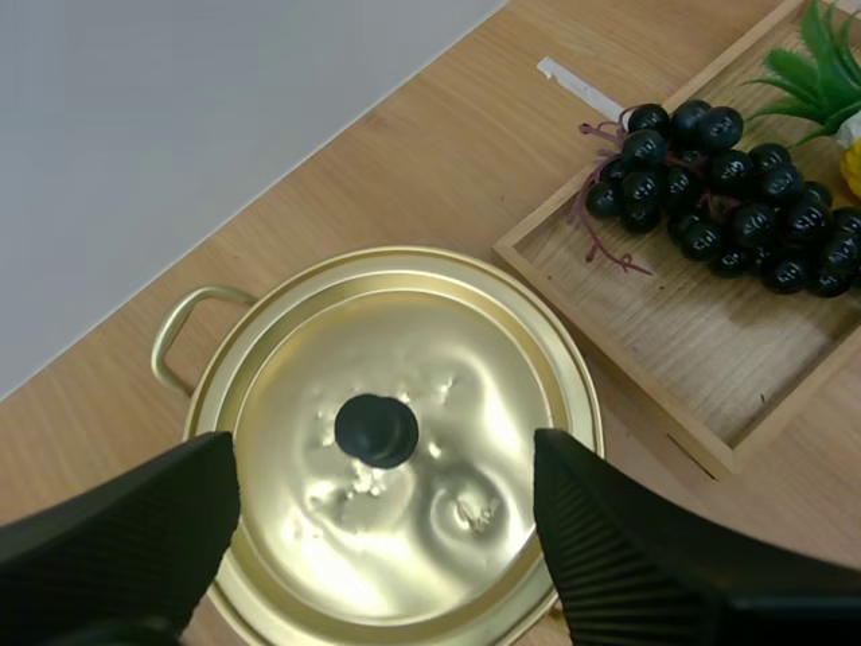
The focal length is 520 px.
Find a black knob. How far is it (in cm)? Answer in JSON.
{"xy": [374, 427], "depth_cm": 18.4}
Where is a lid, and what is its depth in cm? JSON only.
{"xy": [374, 474], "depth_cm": 20.2}
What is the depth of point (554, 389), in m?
0.210
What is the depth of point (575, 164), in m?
0.326
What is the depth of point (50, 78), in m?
0.222
